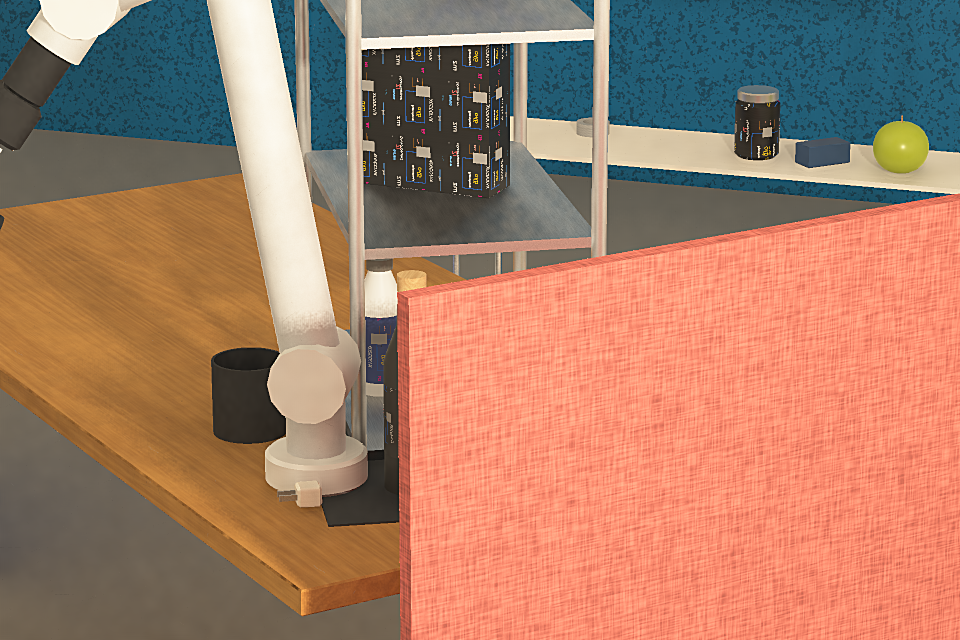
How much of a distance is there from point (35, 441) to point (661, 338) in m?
2.62

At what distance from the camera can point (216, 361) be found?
3.16m

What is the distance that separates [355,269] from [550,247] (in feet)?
0.69

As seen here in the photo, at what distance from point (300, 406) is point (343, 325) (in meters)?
0.58

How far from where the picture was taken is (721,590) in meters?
2.71

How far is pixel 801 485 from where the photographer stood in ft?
8.96

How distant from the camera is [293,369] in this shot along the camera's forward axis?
2.94 metres

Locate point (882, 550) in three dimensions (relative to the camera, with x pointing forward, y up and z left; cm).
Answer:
(280.9, -22.5, -39.3)

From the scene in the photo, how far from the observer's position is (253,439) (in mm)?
3133

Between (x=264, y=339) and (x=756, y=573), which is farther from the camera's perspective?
(x=264, y=339)

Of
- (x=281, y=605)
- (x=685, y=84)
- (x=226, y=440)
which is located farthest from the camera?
(x=685, y=84)

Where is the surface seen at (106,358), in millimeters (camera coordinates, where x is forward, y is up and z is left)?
(3410, -46, 442)

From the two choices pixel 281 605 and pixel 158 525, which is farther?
pixel 158 525

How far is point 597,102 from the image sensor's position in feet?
9.84

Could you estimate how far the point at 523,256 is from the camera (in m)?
3.48

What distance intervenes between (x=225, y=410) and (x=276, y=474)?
0.565ft

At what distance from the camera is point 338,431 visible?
298.7cm
